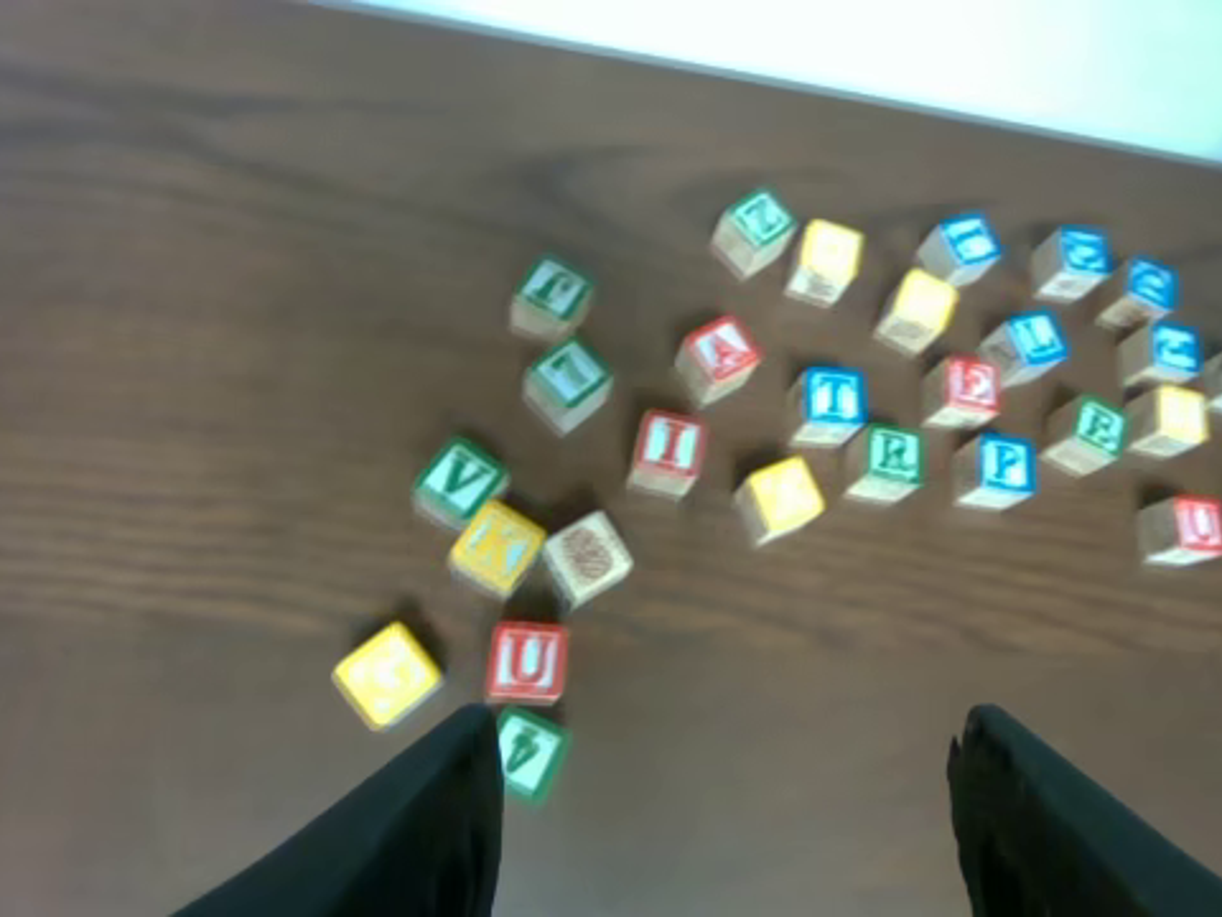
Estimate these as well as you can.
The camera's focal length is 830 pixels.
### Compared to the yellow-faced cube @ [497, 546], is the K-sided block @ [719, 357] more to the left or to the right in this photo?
Right.

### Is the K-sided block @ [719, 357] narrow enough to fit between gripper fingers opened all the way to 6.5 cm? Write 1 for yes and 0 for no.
1

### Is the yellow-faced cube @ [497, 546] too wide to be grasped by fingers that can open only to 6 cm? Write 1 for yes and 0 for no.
0

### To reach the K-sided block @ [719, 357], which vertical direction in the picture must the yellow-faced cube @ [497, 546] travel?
Up.

